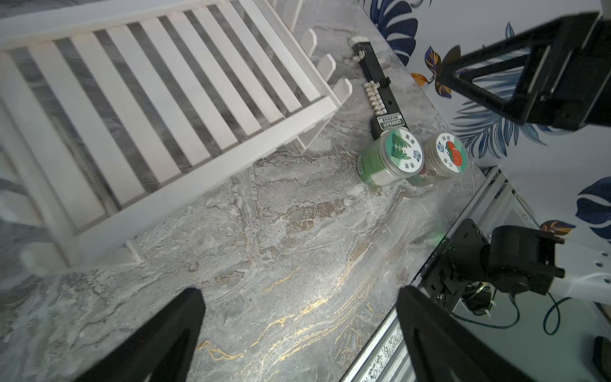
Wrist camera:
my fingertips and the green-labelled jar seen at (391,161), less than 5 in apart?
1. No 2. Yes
1

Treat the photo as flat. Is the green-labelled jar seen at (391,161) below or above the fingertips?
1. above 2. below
1

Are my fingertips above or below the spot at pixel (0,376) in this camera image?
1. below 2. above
2

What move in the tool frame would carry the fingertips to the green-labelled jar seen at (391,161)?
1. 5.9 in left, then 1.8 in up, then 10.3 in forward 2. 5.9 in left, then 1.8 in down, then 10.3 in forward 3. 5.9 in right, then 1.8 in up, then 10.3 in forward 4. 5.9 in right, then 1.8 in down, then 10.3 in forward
4

